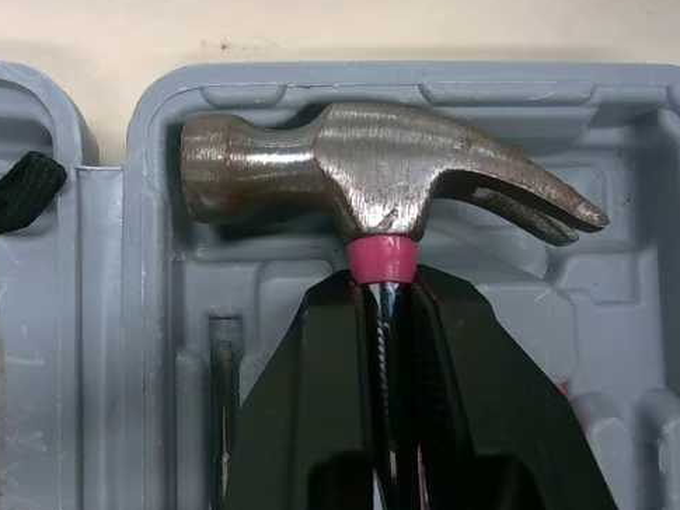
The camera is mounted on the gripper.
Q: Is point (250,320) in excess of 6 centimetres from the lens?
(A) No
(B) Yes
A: B
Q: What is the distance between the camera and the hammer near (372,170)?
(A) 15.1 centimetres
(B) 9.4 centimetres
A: B
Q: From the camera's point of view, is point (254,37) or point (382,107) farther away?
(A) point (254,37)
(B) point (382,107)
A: A
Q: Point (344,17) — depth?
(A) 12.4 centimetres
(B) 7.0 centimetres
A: A
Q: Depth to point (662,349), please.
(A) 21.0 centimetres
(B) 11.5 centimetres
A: B
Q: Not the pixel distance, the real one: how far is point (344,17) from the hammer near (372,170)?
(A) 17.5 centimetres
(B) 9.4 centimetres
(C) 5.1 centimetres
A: C
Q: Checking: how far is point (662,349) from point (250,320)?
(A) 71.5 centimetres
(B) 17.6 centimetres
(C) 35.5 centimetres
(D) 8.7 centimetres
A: D
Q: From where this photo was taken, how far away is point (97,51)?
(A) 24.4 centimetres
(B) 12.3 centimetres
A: B
